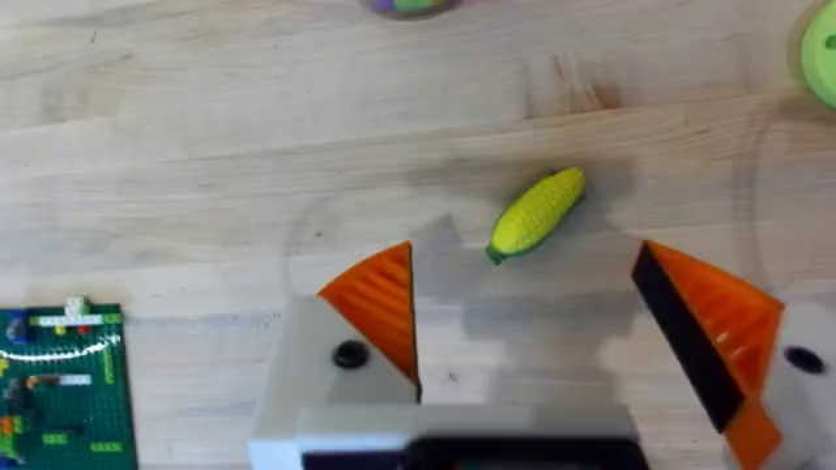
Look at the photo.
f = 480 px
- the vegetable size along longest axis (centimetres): 9.2
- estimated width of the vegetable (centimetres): 3.5
